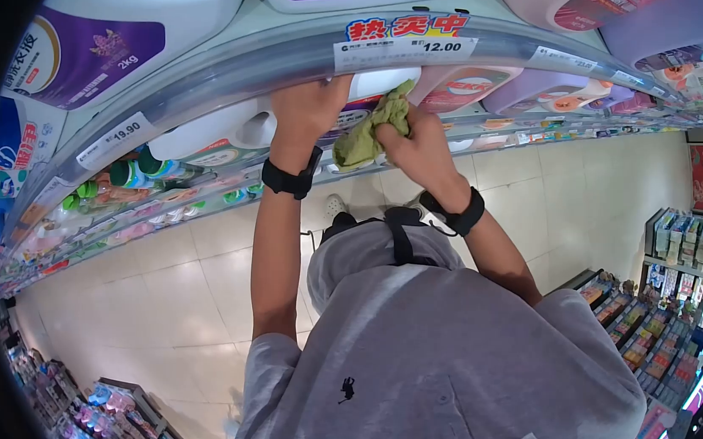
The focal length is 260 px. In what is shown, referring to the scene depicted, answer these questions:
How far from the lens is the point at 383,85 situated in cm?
28.4

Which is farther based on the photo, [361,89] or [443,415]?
[361,89]

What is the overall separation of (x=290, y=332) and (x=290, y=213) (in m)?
0.169

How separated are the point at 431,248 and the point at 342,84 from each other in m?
0.344

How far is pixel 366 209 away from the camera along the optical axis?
1478 millimetres

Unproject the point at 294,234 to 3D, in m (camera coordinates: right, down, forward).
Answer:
(-0.072, 0.019, 0.323)

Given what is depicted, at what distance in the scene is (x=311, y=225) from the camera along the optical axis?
1461mm

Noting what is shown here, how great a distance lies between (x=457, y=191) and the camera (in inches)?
11.31

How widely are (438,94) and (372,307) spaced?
33.4 centimetres

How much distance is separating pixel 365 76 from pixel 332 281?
320 mm

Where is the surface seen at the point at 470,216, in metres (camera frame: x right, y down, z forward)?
(0.146, -0.004, 0.298)

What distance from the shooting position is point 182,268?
4.561ft

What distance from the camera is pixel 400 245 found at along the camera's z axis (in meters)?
0.430

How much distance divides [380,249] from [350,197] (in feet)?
3.264

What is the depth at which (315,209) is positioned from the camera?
56.77 inches

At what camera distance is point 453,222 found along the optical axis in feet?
1.008

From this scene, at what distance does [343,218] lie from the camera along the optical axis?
132.8 centimetres

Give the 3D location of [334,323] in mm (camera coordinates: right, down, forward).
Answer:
(-22, 126, 301)

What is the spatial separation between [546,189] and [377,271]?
1.875m
